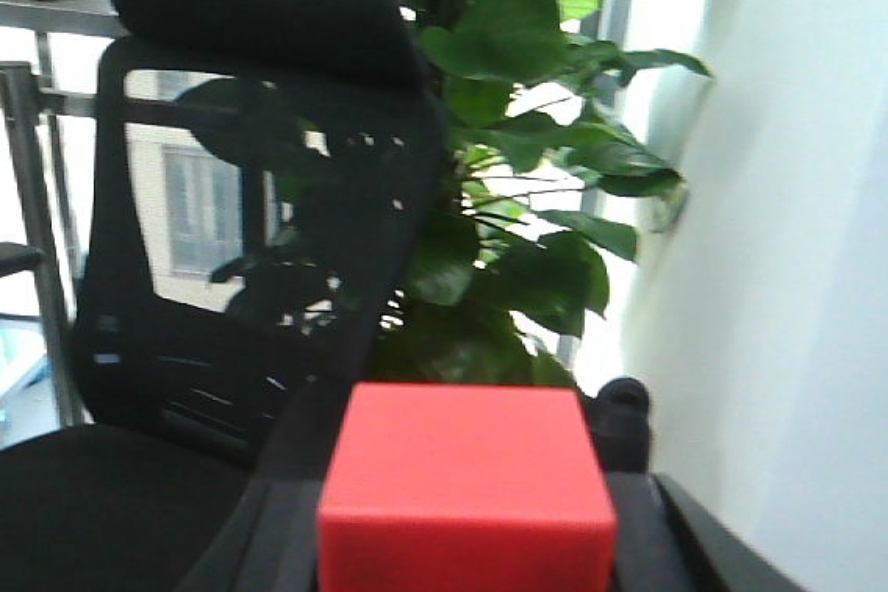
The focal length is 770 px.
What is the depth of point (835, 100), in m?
0.74
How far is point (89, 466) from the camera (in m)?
0.98
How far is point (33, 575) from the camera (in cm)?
81.3
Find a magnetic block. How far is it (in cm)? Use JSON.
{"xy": [469, 522], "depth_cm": 7.7}
